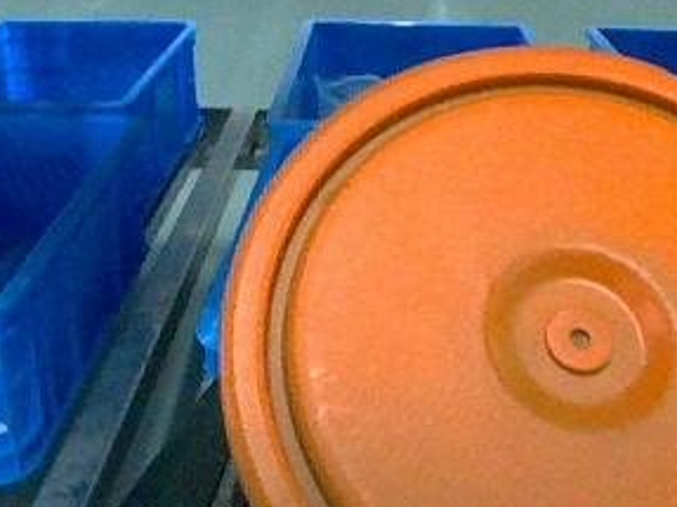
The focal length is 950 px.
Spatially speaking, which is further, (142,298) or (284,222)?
(142,298)

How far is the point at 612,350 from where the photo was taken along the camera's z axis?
0.218 ft

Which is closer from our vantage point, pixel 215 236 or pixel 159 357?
pixel 159 357

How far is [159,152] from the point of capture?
47.38 inches

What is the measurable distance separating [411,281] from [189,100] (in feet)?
4.383

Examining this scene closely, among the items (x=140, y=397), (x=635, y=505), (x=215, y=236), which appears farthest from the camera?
(x=215, y=236)

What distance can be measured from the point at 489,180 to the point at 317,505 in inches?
1.00

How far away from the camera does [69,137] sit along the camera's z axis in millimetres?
1052

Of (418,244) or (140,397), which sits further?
(140,397)

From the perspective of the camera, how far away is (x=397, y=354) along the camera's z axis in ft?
0.219

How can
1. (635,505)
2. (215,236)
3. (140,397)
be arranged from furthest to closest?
1. (215,236)
2. (140,397)
3. (635,505)

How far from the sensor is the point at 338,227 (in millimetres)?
68

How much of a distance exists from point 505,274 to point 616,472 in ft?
0.050

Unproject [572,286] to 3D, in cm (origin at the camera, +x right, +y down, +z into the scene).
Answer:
(1.6, 0.2, 6.7)

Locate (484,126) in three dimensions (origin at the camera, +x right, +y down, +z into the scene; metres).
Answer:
(0.011, -0.009, 0.068)

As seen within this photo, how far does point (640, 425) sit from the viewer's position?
66mm

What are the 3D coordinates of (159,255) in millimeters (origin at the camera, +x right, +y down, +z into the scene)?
(-194, 1, 1041)

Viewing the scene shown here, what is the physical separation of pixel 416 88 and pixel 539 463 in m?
0.028

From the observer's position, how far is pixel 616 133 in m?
0.068

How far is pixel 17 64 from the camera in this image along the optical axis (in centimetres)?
145.9

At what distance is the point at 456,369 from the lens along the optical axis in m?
0.066
